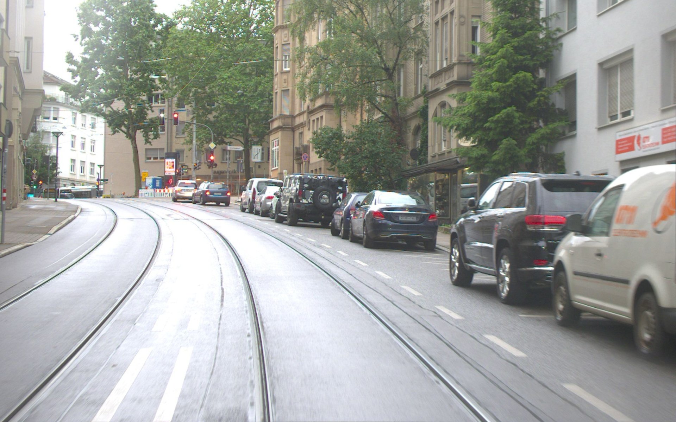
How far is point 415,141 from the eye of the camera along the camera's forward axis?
53.6 meters

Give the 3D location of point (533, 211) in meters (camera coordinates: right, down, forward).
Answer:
(2.59, 0.06, 15.78)

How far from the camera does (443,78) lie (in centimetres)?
5031

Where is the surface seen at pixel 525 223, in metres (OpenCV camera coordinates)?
(2.44, 0.22, 15.54)

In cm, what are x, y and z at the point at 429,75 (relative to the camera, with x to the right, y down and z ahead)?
(446, -624, 5779)

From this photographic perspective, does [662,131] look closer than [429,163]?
Yes

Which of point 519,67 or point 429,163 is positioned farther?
point 429,163

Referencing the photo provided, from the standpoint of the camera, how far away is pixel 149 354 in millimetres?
11462

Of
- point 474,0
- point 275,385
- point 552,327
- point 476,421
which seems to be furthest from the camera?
point 474,0

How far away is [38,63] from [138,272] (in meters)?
44.1

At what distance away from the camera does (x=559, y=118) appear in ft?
125

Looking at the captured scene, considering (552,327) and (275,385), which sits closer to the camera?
(275,385)

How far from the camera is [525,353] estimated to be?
11655mm

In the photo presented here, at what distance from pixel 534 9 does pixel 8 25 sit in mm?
21378

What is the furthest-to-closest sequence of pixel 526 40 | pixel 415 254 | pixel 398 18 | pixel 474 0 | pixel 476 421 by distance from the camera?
pixel 398 18, pixel 474 0, pixel 526 40, pixel 415 254, pixel 476 421

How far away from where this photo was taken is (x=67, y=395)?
927cm

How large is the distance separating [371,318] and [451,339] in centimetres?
215

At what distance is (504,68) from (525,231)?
23208 mm

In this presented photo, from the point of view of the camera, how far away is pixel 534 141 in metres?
37.3

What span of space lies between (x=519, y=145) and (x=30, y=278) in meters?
19.2

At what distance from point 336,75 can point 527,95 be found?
15680 millimetres

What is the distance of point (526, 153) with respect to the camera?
36.1 metres

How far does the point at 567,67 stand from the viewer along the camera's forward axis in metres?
38.1
